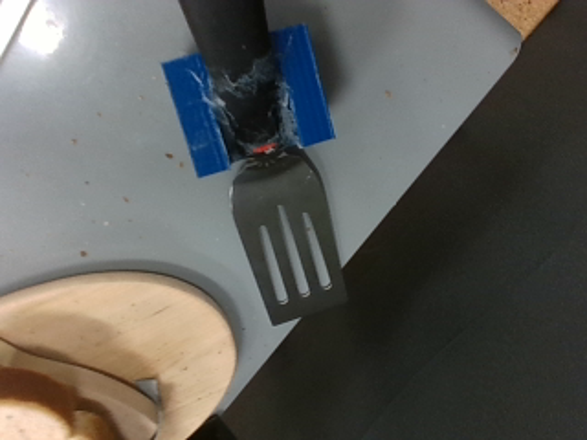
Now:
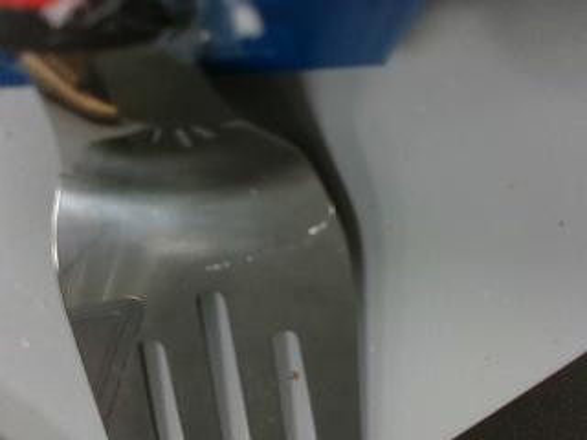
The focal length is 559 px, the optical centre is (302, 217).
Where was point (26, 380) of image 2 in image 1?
[218, 252]
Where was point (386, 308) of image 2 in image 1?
[333, 197]
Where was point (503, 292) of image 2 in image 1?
[368, 182]
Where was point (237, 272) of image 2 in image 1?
[286, 196]
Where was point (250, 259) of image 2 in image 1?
[289, 192]
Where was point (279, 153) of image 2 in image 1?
[293, 158]
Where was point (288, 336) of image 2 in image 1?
[304, 214]
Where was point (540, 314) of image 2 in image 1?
[382, 186]
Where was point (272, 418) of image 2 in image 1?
[304, 244]
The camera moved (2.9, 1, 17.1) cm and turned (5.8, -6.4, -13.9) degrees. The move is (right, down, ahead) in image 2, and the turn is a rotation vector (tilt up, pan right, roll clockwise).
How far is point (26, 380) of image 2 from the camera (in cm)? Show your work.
Match in image 1: (218, 252)
Lens distortion: small
Without the rotation = (218, 252) rotated by (-5.8, 6.4, 13.9) degrees = (267, 294)
Parallax in x = 267 - 26 = 241 px
Pixels from centre = 267 - 302 = -35 px
Depth = (focal length * move right - pixels from centre * move ahead) / parallax = (559 * 2.9 - (-35) * 17.1) / 241 = (1621.1 - (-598.5)) / 241 = 2219.6 / 241 = 9.2 cm
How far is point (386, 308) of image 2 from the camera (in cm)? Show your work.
Match in image 1: (333, 197)
Lens distortion: small
Without the rotation = (333, 197) rotated by (-5.8, 6.4, 13.9) degrees = (393, 269)
Parallax in y = 269 - 308 = -39 px
Pixels from centre = 269 - 217 = 52 px
Depth = (focal length * move down - pixels from centre * move ahead) / parallax = (559 * 1 - 52 * 17.1) / (-39) = (559 - 889.2) / (-39) = -330.2 / (-39) = 8.5 cm
